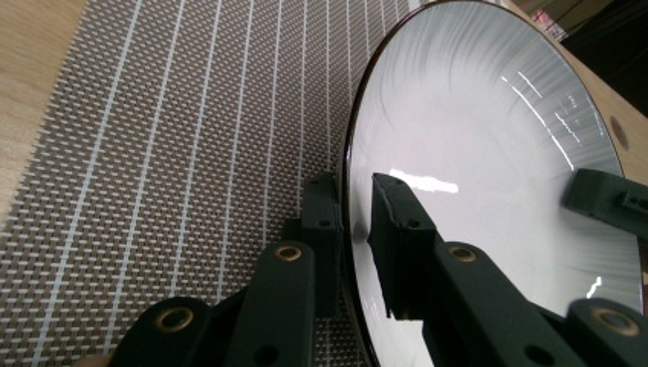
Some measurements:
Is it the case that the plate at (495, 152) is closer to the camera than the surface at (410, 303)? no
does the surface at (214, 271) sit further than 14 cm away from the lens no
